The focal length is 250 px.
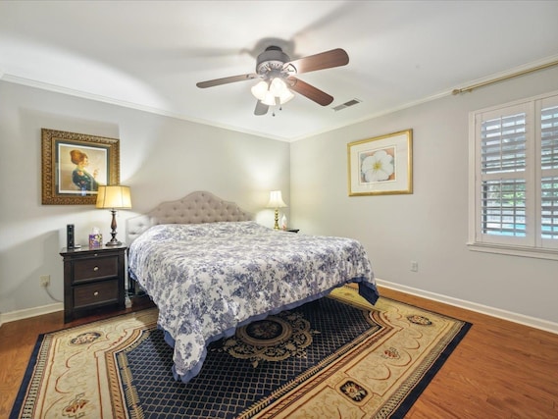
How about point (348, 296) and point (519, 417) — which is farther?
point (348, 296)

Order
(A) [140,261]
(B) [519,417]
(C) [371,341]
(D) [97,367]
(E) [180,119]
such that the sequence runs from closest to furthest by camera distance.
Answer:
(B) [519,417] → (D) [97,367] → (C) [371,341] → (A) [140,261] → (E) [180,119]

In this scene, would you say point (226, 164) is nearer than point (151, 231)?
No

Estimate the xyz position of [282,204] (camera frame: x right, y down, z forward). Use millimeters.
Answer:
(66, -87, 4557)

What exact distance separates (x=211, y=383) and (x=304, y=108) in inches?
131

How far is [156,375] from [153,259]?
0.93 meters

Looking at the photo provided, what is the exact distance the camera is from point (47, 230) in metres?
2.78

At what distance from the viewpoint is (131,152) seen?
334 centimetres

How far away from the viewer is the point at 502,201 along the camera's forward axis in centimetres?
271

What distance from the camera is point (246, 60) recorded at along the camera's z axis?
2.39m

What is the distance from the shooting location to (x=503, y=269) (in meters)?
2.70

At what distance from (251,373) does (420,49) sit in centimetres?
300

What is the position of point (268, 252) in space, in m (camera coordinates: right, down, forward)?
(-0.10, 0.39, 2.29)

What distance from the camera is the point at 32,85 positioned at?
2.69 metres

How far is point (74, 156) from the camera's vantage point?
9.61 feet

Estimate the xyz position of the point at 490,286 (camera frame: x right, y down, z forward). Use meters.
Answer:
(2.29, 0.83, 2.77)

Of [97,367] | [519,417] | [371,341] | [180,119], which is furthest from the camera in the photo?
[180,119]

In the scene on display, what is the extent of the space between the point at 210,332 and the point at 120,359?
2.98 feet

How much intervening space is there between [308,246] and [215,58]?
2000 millimetres

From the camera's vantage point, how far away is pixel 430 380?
173cm

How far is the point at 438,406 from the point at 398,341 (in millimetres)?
695

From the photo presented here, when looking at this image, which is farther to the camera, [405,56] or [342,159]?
[342,159]

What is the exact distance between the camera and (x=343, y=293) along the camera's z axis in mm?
3383
